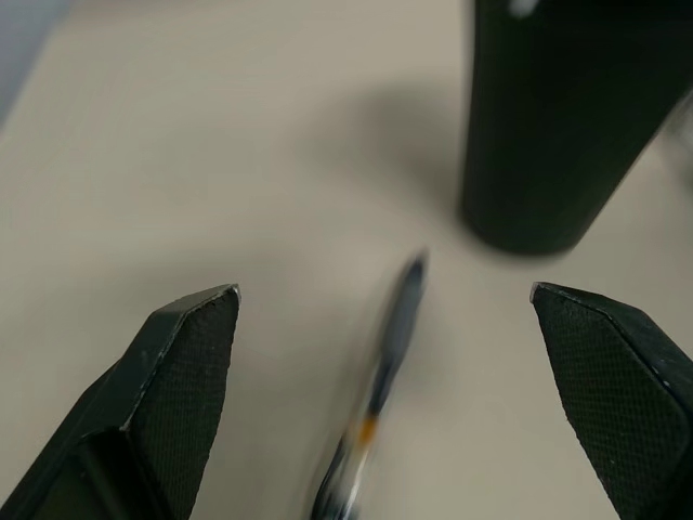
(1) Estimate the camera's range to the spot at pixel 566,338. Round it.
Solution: Roughly 0.09 m.
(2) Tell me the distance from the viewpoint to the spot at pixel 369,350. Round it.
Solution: Roughly 0.19 m.
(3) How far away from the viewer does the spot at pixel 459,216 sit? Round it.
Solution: Roughly 0.23 m.
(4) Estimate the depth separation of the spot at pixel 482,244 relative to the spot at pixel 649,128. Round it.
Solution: Roughly 0.07 m.
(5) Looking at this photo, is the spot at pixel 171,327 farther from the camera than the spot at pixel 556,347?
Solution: Nope.
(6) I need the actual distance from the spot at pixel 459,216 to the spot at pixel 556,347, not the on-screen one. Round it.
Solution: Roughly 0.14 m.
